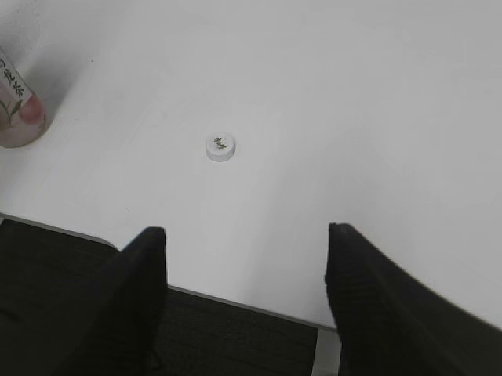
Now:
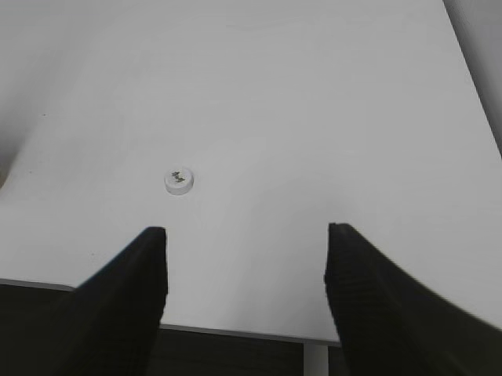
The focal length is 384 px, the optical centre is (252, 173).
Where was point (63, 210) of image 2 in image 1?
[104, 162]
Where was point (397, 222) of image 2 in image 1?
[446, 222]
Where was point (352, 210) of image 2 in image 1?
[398, 202]
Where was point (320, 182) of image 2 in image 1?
[367, 168]
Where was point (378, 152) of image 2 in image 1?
[437, 143]
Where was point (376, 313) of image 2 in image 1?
on the gripper
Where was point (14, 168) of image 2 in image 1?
[60, 112]
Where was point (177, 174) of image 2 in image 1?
[219, 140]
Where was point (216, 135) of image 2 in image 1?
[264, 103]
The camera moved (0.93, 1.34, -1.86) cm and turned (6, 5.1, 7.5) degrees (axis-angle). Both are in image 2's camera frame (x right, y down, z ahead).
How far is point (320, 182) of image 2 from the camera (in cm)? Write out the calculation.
In image 1: (367, 168)
Lens distortion: small
With the camera's turn undone = (367, 168) rotated by (-6, -5.1, -7.5) degrees = (332, 195)
Parallax in y = 195 − 182 = 13 px
Pixels from centre = 195 − 173 = 22 px
Depth = (focal length × move down − pixels from centre × move ahead) ÷ parallax = (384 × 1.34 − 22 × (-1.86)) ÷ 13 = (514.56 − (-40.92)) ÷ 13 = 555.48 ÷ 13 = 42.7 cm
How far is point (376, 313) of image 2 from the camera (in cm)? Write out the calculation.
In image 1: it moves with the camera, so can't triangulate
Estimated depth ≈ 8.2 cm
